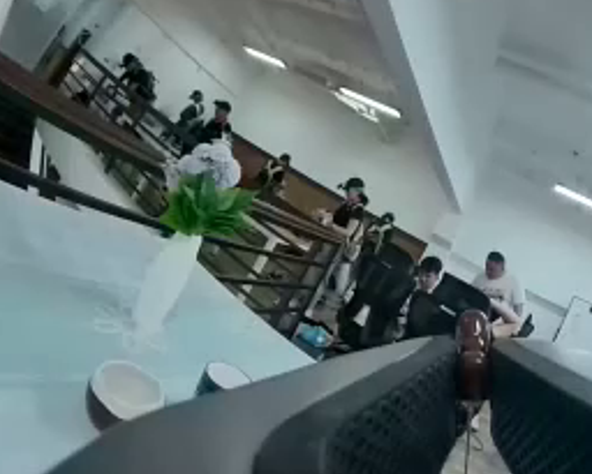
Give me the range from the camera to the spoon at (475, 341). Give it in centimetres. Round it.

About 10 centimetres.

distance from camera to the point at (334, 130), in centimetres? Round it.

The point at (334, 130) sits about 623 centimetres away.

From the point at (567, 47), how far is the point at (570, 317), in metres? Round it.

3.99 metres

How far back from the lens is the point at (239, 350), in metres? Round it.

Roughly 0.91 metres.

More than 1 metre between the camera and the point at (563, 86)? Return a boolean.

True

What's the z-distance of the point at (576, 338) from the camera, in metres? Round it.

It's about 4.03 metres away.

